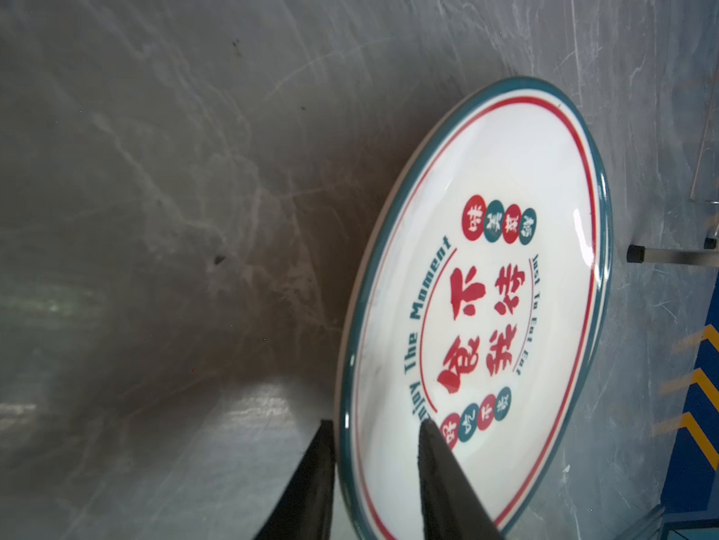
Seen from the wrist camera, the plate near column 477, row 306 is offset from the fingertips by 4.8cm right.
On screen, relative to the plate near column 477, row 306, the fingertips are lower.
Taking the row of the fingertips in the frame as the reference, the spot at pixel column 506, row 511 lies below it.
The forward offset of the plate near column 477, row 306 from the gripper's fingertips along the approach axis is 6.3cm.
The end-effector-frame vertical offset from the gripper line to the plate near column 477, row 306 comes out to 0.3cm up.
